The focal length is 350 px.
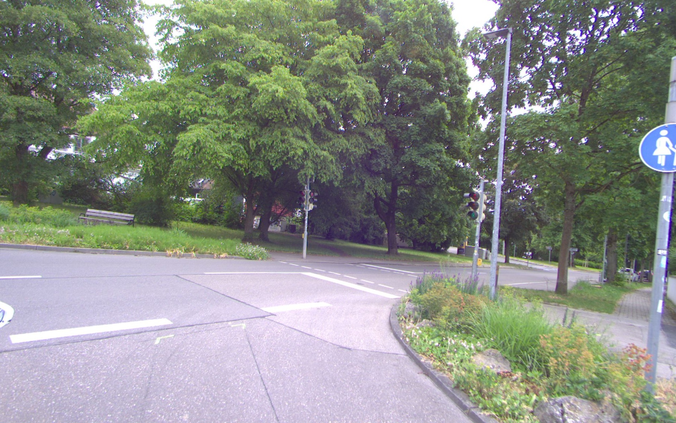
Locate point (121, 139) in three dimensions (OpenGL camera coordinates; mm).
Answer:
(-8127, 2907, -12933)

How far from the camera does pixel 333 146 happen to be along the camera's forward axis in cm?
2027

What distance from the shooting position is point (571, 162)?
9.84 meters

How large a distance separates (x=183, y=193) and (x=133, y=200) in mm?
12847

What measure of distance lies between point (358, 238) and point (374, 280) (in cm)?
3675

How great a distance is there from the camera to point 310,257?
17290 mm

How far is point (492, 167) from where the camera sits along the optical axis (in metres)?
13.2

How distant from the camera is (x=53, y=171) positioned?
18.9 m

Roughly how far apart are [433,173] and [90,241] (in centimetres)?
1556

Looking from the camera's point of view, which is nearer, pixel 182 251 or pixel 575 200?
pixel 182 251

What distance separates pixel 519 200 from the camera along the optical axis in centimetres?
3709

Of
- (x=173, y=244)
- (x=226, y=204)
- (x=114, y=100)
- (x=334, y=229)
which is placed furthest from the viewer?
(x=334, y=229)

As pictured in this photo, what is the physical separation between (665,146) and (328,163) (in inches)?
530

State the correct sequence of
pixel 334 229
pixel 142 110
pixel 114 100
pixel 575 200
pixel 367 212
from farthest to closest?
1. pixel 334 229
2. pixel 367 212
3. pixel 114 100
4. pixel 142 110
5. pixel 575 200

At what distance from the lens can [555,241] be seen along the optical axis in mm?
57900

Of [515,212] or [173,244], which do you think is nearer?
[173,244]

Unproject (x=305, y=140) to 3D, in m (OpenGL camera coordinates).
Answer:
(-1.63, 3.72, -16.62)

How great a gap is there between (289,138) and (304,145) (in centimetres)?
66

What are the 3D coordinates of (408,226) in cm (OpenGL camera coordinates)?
(648, -44, -3240)

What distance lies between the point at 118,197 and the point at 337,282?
25.4 meters

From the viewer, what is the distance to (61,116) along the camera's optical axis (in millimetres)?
18572

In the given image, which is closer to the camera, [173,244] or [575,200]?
[173,244]

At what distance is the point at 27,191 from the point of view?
20.8m
